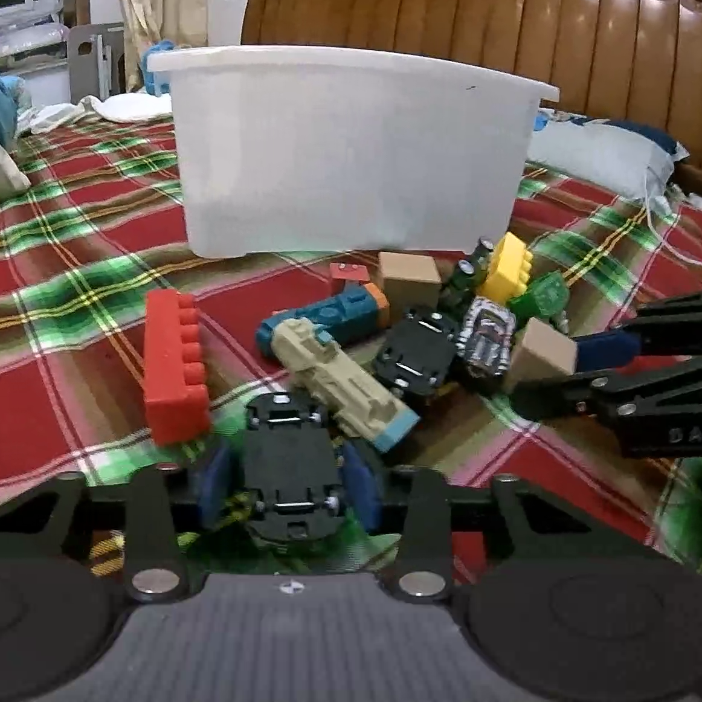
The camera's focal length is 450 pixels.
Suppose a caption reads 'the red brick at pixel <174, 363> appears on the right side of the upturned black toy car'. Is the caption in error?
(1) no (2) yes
(2)
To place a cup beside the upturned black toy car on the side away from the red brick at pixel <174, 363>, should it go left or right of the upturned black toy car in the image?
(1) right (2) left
(1)
